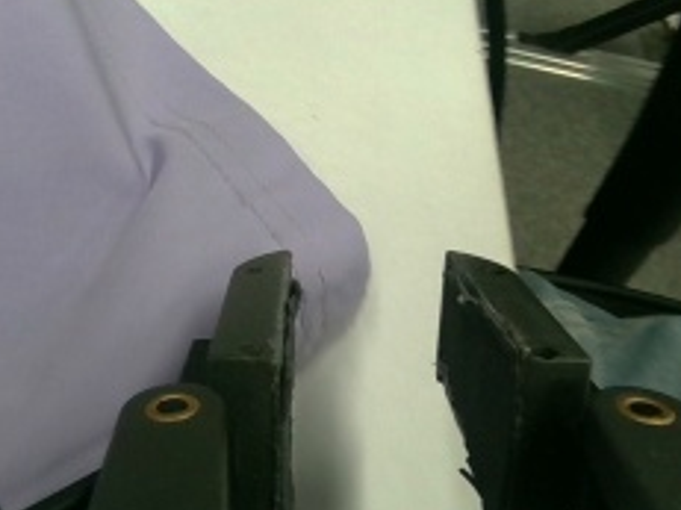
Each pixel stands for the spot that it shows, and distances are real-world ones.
The distance separating pixel (x=520, y=198) and pixel (x=644, y=63) is roughly 52 cm.
From where the picture was taken, pixel (x=154, y=367) is about 10 cm away.
Out of pixel (x=644, y=63) and pixel (x=564, y=178), the one further from the camera is pixel (x=644, y=63).
The estimated depth of pixel (x=520, y=198) from the camera is 113 cm.
From the viewpoint of this photo, pixel (x=184, y=255) is 12 cm away.
The range from the camera to pixel (x=576, y=219) is 114 cm.
The z-distance from the camera to pixel (x=260, y=481) is 7 cm.
The straight-line distance between pixel (x=564, y=178) and pixel (x=154, y=367) is 117 cm.
